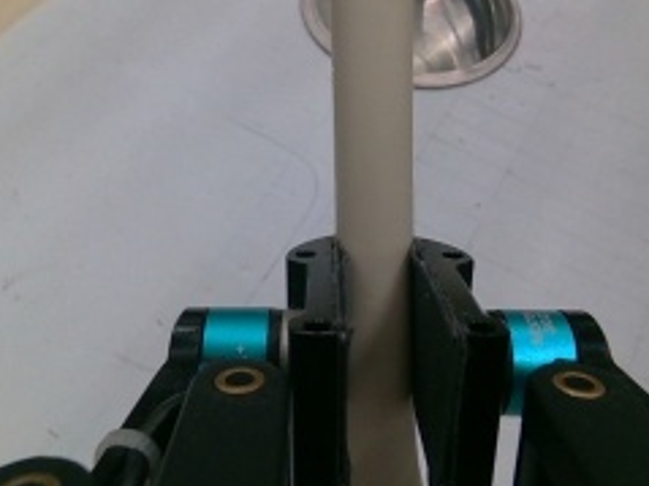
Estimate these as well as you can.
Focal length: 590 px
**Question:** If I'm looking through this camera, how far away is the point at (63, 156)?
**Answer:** 32.8 centimetres

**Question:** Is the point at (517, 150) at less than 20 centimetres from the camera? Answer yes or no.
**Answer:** no

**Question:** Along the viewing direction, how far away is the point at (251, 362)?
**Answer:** 7.2 centimetres

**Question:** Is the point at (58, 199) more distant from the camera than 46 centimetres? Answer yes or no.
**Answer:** no

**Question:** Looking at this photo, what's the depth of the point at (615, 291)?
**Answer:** 30.5 centimetres

